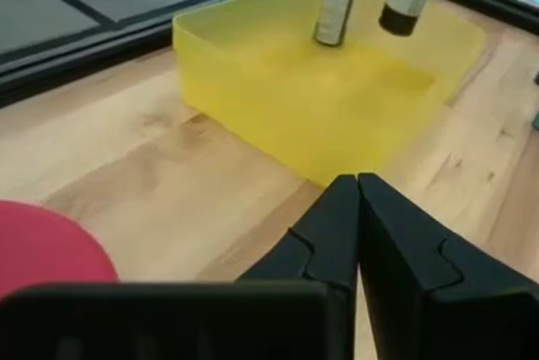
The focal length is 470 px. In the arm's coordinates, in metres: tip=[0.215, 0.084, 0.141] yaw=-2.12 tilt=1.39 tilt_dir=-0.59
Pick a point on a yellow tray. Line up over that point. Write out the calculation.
Yellow tray: at (300, 121)
Where the gripper would land: below the picture
Error right in the picture ~ -0.001 m
Error up in the picture ~ 0.181 m
Picture right, in the arm's axes = (cos(yaw), sin(yaw)) = (cos(-2.12), sin(-2.12)) = (-0.522, -0.853)
Picture up, in the arm's axes = (-sin(yaw), cos(yaw)) = (0.853, -0.522)
Move = error right * picture right + error up * picture up = -0.001 * (-0.522, -0.853) + 0.181 * (0.853, -0.522) = (0.155, -0.094) m
Goal = tip + move = (0.215, 0.084) + (0.155, -0.094) = (0.370, -0.010) m
Length of the move = sqrt(0.155**2 + (-0.094)**2) = 0.181 m
Lined up to begin with (within 0.02 m)? 0.181 >= 0.02, so no
